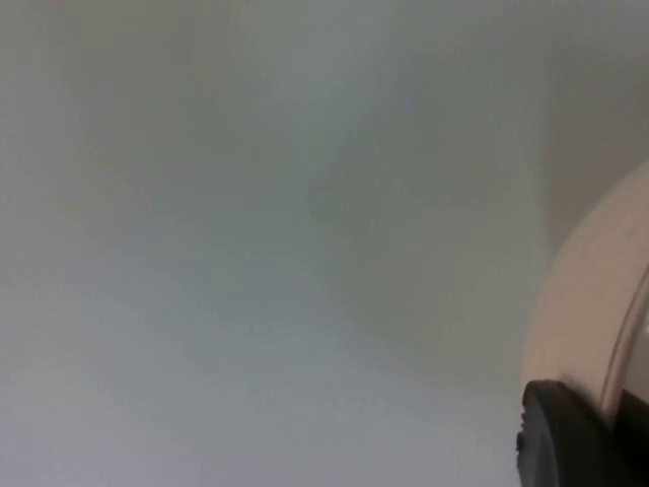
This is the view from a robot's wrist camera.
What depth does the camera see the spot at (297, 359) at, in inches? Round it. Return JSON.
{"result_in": 9}
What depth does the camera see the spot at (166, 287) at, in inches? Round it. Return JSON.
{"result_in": 9}
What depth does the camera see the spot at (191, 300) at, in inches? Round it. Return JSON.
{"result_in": 9}
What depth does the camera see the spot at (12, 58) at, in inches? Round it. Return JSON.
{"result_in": 8}
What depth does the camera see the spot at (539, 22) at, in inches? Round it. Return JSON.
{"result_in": 8}
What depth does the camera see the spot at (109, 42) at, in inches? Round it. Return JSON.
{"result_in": 8}
